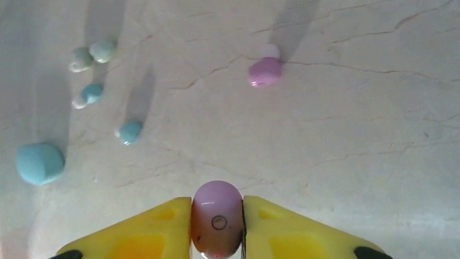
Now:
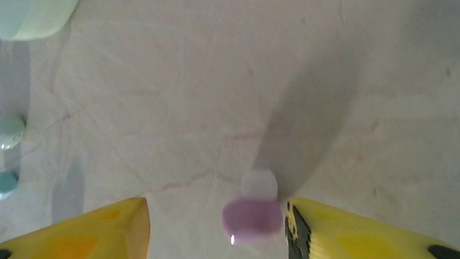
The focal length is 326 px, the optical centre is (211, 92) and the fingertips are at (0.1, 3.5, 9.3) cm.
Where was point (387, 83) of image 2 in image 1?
out of view
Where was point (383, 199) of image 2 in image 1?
[332, 53]
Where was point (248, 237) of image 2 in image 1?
[263, 81]
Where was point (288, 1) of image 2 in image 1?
out of view
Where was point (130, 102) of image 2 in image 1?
[194, 21]
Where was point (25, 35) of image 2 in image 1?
out of view
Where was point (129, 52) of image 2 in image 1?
out of view
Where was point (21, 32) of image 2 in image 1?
out of view
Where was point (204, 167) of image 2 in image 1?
[237, 54]
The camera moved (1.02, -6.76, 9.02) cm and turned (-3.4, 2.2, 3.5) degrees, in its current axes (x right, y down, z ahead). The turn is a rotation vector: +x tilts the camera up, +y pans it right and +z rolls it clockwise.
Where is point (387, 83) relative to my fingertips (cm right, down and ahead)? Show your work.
Same point in image 1: out of view, so can't triangulate
Estimated depth ~ 8.7 cm
Right of the camera = (x - centre x) * depth / focal length = (387 - 211) * 8.7 / 326 = 4.7 cm
Down from the camera = (y - centre y) * depth / focal length = (83 - 92) * 8.7 / 326 = -0.2 cm
From the fingertips = (right, down, depth) - fingertips = (4.7, -0.2, 8.7) - (0.1, 3.5, 9.3) = (4.6, -3.7, -0.6) cm
Would closing now pinch that exact spot? no
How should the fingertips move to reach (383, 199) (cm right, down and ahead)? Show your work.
Same point in image 1: (332, 53)
Lens distortion: small
With the camera's turn undone = (332, 53) rotated by (3.4, -2.2, -3.5) degrees = (316, 27)
Shift in y = 27 - 199 = -172 px
Pixels from centre = 27 - 92 = -65 px
Depth = (focal length * move down - pixels from centre * move ahead) / shift = (326 * (-6.76) - (-65) * 9.02) / (-172) = (-2203.76 - (-586.3)) / (-172) = -1617.46 / (-172) = 9.4 cm
Right of the camera = (x - centre x) * depth / focal length = (383 - 211) * 9.4 / 326 = 5.0 cm
Down from the camera = (y - centre y) * depth / focal length = (199 - 92) * 9.4 / 326 = 3.1 cm
From the fingertips = (right, down, depth) - fingertips = (5.0, 3.1, 9.4) - (0.1, 3.5, 9.3) = (4.9, -0.4, 0.1) cm
Would closing now pinch that exact spot? maybe
